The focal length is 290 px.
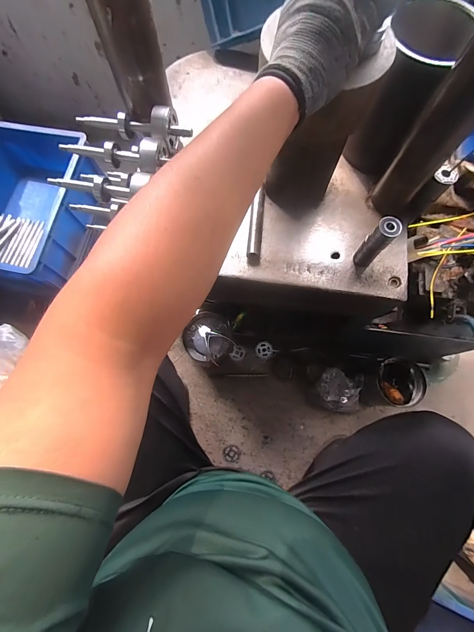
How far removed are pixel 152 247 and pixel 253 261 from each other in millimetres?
305

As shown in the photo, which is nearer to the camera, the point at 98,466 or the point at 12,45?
the point at 98,466

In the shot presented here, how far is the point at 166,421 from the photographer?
0.441 meters

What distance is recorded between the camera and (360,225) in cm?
51.0

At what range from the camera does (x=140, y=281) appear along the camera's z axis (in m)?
0.190

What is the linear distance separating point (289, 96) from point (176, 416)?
424mm

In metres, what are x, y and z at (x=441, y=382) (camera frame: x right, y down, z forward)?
(0.607, 0.197, 0.871)

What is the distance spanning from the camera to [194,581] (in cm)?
24.3

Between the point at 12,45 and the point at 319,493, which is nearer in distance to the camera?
the point at 319,493

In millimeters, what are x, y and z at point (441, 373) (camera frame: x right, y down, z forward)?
(598, 170, 860)

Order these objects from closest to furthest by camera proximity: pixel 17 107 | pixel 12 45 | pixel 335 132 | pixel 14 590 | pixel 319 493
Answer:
1. pixel 14 590
2. pixel 335 132
3. pixel 319 493
4. pixel 12 45
5. pixel 17 107

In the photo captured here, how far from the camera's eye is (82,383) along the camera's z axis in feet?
0.572

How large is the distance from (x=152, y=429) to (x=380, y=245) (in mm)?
428

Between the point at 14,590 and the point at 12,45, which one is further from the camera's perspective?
the point at 12,45

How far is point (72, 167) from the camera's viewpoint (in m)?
0.733

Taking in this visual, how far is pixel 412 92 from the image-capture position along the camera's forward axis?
1.420 feet

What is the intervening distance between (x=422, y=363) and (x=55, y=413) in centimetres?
94.8

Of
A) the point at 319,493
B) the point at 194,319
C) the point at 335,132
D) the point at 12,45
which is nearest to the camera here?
the point at 335,132

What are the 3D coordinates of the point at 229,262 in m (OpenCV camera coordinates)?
(-0.013, -0.088, 0.487)

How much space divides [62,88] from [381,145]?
1065 mm

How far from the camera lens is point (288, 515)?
0.368 meters

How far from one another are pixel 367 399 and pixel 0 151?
1.225 m

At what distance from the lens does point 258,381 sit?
2.836 feet
